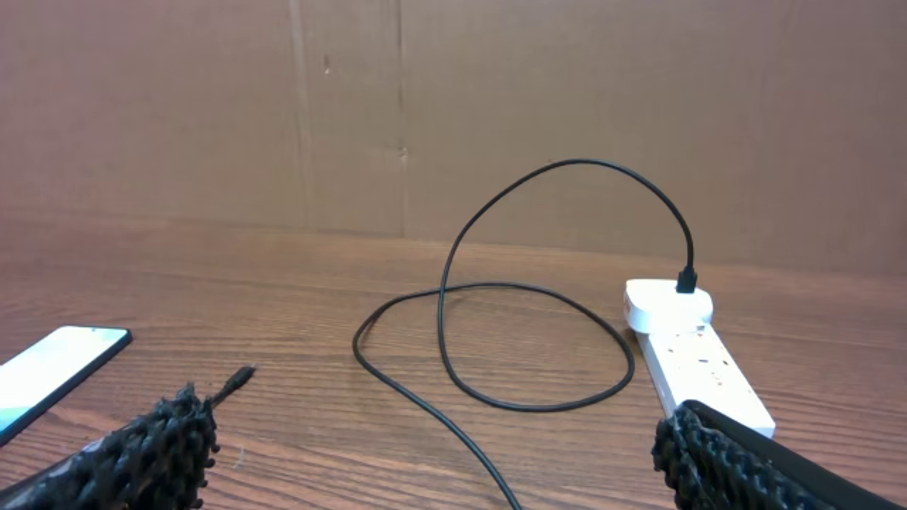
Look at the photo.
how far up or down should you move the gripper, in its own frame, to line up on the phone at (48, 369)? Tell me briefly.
Move the gripper 17.5 cm down.

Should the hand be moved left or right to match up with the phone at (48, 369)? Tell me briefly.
Left, as far as I can tell.

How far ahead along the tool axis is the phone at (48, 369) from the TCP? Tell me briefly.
23.1 cm in the pointing direction.

